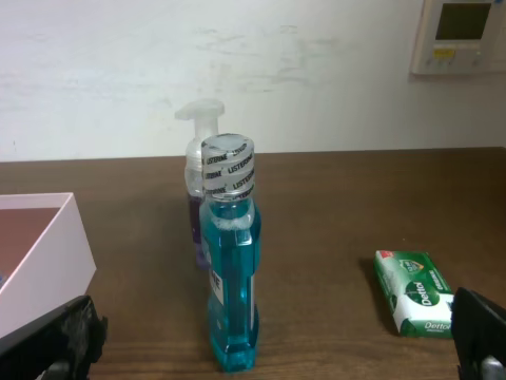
> Tapping the green soap packet @ (419, 295) on its right edge sends it which way, away from the centre or toward the centre of the image?
toward the centre
> If this photo were rotated 90 degrees clockwise, would the green soap packet @ (419, 295) be below or above the teal mouthwash bottle @ (229, 211)?
below
